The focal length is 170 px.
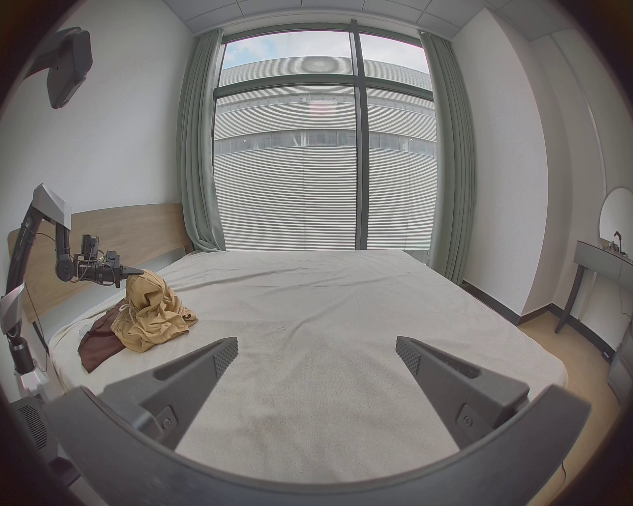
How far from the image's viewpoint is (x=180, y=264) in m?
1.094

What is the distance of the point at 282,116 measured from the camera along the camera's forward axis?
4.170ft

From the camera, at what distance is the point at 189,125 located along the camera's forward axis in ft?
3.493

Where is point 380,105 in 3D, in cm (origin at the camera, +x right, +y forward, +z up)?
(58.3, 119.8, 134.8)

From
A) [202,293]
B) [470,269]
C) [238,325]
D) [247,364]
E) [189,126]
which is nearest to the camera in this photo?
[247,364]

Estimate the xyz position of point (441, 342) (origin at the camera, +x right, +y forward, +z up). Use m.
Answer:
(0.376, 0.406, -0.267)

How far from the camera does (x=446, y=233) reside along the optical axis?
52.44 inches

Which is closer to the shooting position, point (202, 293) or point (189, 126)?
point (202, 293)

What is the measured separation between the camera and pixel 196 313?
1.877 ft

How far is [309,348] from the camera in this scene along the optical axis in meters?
0.441

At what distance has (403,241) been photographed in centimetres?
148.9

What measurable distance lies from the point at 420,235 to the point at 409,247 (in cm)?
15.7

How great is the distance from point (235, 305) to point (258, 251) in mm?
861

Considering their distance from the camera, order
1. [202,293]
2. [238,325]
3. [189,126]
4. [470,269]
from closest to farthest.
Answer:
[238,325] → [202,293] → [189,126] → [470,269]

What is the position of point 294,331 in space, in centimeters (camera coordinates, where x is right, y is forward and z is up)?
(-7.0, 51.2, -24.8)

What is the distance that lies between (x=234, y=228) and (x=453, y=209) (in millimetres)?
2050

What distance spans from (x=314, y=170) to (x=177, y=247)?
1371 millimetres

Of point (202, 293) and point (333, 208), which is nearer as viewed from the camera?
point (202, 293)

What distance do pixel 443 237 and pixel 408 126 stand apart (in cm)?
107.7

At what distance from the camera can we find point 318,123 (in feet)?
4.299

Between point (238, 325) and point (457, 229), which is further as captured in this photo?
point (457, 229)

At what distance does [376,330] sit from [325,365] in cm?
20.9

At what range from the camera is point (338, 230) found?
1574 mm
